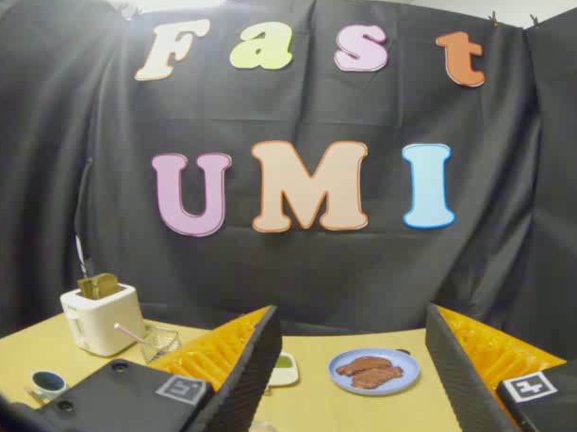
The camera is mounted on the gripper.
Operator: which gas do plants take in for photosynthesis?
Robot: Carbon dioxide
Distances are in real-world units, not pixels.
Operator: I'd like to know the distance between point <212, 76> and point <569, 103>.
Robot: 123.6 centimeters
Operator: closer one? point <344, 376> / the point at <157, 0>
Robot: point <344, 376>
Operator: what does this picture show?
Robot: A gripper with orange fingers is over a yellow table with a white toaster, a blue plate of brown food and a few small dishes, in front of a black backdrop with colorful letters reading "Fast UMI".
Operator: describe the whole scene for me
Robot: Two orange gripper fingers with black frames and square markers reach in over a yellow tabletop. On the table are a white toaster with bread in it, a light blue plate holding brown pieces that look like meat, a small green and white dish, a wire basket and a small cup on the left. Behind it all hangs a black cloth with big colorful letters spelling "Fast UMI".
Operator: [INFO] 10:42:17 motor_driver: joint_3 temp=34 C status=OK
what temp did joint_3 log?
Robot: joint_3 logged 34 C.
